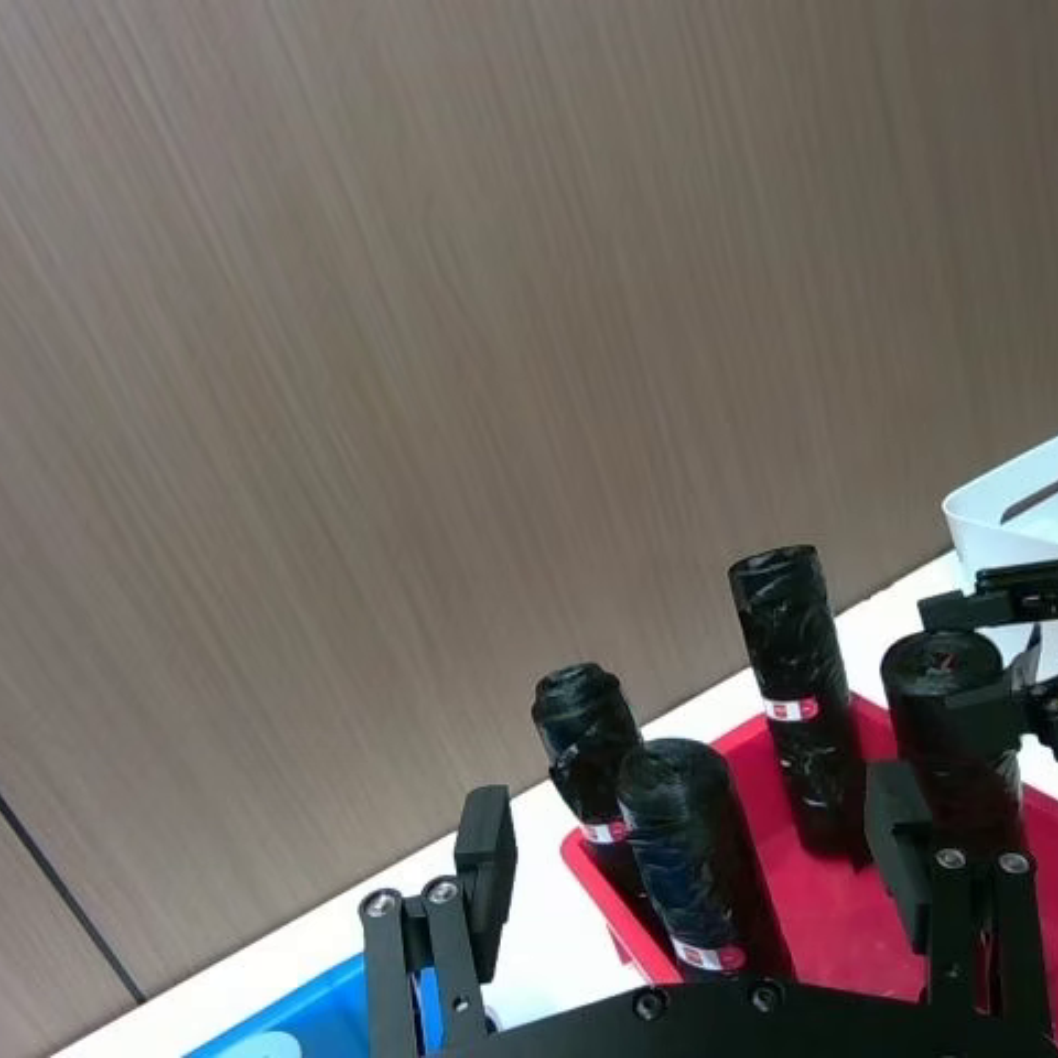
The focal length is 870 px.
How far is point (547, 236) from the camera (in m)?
0.541
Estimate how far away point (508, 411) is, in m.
0.551
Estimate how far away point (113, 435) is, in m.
0.458
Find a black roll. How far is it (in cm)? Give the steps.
Pixel: (682, 810)
Edge pixels: (645, 884), (752, 849)
Size in the image = √((752 - 645)² + (884 - 849)²) = 113 px
True size ≈ 4.0 cm
Distance = focal length × true size / size in the image = 870 × 4.0 / 113 = 30.8 cm
